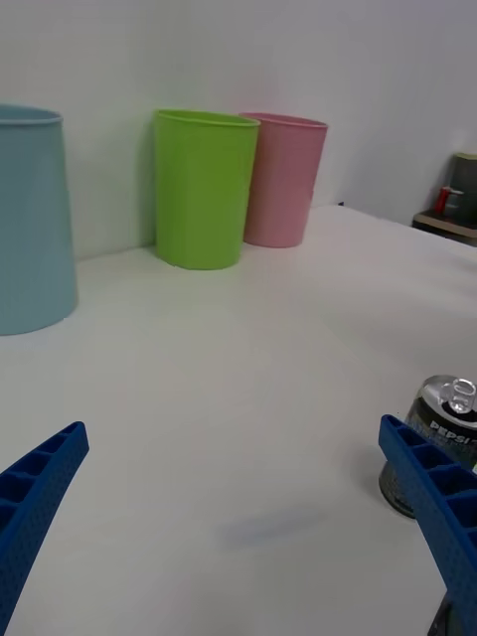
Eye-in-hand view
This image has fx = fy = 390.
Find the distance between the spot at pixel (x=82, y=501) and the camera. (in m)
around 0.281 meters

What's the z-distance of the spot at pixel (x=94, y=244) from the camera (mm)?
around 635 millimeters

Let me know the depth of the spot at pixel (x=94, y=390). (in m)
around 0.380 meters

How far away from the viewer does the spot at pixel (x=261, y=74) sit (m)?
around 0.716 meters

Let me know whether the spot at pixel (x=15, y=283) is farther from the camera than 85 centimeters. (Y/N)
N

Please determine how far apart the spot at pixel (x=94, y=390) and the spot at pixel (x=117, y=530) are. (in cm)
around 14.9 centimeters

